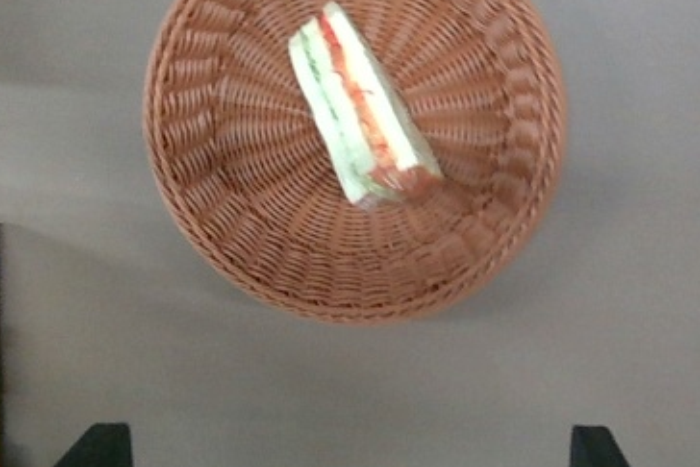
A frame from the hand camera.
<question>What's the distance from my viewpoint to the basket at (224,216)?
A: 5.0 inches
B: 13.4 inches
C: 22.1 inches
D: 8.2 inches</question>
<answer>C: 22.1 inches</answer>
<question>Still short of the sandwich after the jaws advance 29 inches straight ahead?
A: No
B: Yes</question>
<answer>A: No</answer>
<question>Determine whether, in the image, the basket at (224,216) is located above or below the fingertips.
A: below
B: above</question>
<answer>B: above</answer>
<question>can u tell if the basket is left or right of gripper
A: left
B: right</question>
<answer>A: left</answer>
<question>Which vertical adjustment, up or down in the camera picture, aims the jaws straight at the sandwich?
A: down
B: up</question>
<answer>B: up</answer>
